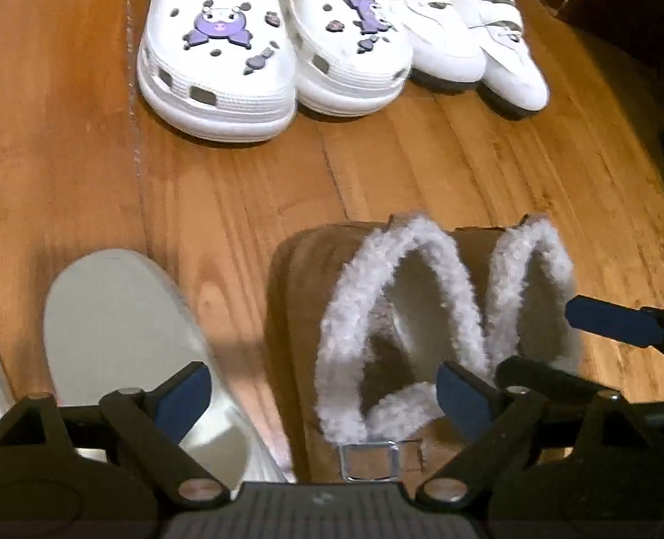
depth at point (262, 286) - 25.5 centimetres.
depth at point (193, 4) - 22.3 centimetres.
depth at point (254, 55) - 22.7 centimetres.
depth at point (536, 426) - 8.1 centimetres.
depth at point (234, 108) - 23.1 centimetres.
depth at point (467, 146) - 36.5 centimetres.
